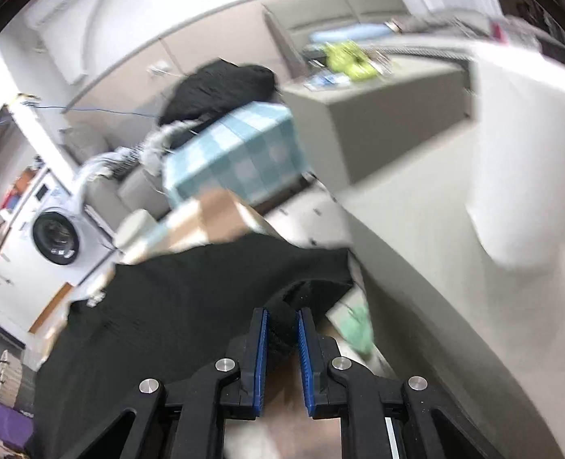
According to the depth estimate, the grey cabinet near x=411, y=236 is 6.4 inches from the camera.
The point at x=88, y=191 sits 55.4 inches from the camera.
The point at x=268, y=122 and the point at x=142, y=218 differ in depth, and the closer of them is the point at x=268, y=122.
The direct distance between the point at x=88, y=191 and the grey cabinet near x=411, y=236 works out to 78.1 inches.
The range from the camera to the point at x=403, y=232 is 6.5 inches.
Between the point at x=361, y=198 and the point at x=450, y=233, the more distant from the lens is the point at x=361, y=198.
